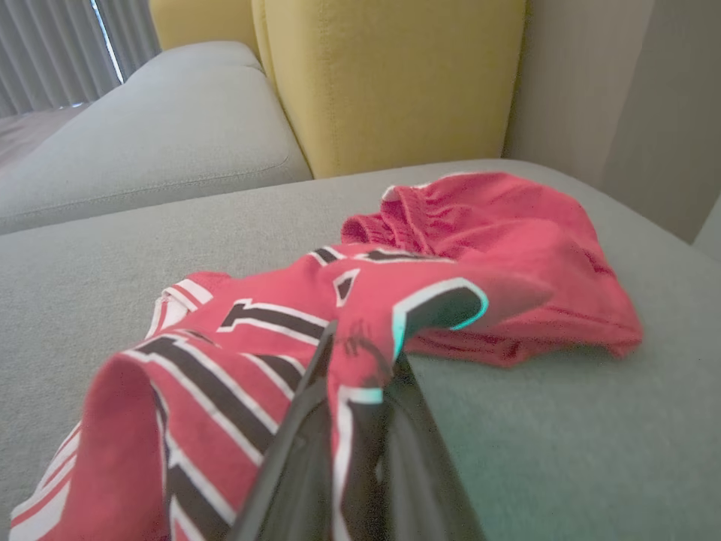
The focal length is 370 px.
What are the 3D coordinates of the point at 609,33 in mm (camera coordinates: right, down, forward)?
(279, -266, 428)

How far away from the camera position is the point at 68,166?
23.77 inches

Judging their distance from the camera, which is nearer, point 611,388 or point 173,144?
point 611,388

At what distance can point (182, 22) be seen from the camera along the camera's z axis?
233.7 cm

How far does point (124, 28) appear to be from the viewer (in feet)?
9.842

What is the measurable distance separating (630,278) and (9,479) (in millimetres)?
391

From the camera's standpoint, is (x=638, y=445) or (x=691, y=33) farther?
(x=691, y=33)

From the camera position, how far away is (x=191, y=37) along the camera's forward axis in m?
2.385

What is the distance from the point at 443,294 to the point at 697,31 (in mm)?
533

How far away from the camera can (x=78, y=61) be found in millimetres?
3012

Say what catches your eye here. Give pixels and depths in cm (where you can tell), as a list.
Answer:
- shorts [511,240]: 23.2 cm
- garment [234,353]

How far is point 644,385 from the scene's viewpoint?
193 mm

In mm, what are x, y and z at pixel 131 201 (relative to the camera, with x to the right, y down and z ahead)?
(-351, -105, 566)

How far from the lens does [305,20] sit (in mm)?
508

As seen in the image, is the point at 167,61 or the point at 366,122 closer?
the point at 366,122

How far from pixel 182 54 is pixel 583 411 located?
91.24 inches

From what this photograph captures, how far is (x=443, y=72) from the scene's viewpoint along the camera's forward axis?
521mm

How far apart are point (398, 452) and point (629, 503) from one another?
15.4cm
